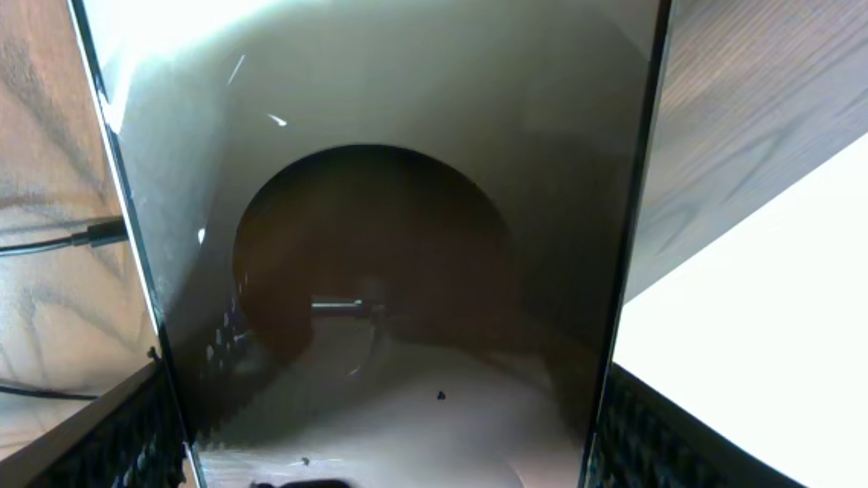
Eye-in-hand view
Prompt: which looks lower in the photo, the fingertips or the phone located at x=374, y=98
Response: The fingertips are lower in the photo.

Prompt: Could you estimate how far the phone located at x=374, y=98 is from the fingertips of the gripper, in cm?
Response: The phone located at x=374, y=98 is 6 centimeters away.

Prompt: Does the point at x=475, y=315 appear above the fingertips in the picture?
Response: Yes.

